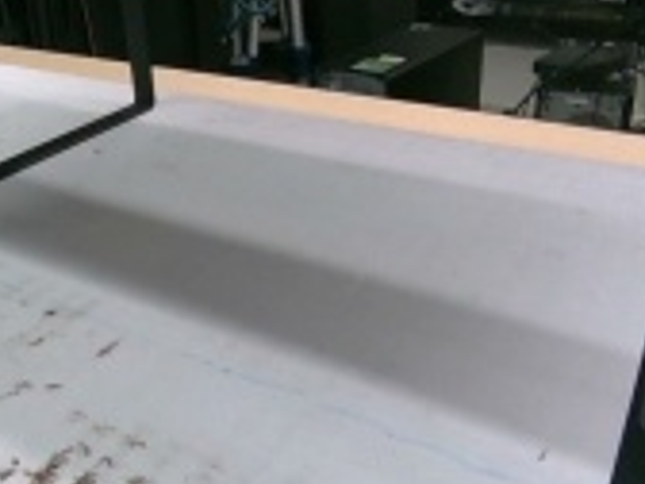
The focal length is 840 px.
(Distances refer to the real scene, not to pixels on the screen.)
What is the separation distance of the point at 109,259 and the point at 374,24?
225.1cm

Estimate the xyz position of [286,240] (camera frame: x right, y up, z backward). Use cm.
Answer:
(-1.5, 0.1, -31.9)

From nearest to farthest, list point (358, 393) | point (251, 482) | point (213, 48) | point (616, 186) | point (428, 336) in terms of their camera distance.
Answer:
point (251, 482) → point (358, 393) → point (428, 336) → point (616, 186) → point (213, 48)

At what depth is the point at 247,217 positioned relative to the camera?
33.5 cm

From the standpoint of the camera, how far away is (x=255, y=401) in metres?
0.233

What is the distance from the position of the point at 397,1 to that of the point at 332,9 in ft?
0.715

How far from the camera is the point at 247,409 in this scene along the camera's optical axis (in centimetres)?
23.1

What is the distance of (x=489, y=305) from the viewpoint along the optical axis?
0.277 meters

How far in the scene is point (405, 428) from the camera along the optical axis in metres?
0.225

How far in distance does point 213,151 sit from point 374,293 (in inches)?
5.87

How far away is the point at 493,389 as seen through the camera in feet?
0.786

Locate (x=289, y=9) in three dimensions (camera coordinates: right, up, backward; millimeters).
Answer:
(-102, 693, -2497)

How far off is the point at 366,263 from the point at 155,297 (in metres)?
0.075

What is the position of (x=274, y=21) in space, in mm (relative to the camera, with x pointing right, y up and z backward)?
(-150, 668, -2525)

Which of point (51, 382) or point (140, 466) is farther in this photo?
point (51, 382)

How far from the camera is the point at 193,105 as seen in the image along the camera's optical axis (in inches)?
18.08

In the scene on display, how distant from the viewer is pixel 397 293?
11.16 inches

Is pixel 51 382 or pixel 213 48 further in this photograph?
pixel 213 48

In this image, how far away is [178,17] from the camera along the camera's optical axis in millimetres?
2075

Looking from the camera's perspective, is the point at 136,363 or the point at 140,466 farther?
the point at 136,363

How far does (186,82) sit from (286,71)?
214.8 cm

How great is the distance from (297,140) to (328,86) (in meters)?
1.267

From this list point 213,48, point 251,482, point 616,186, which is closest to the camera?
point 251,482
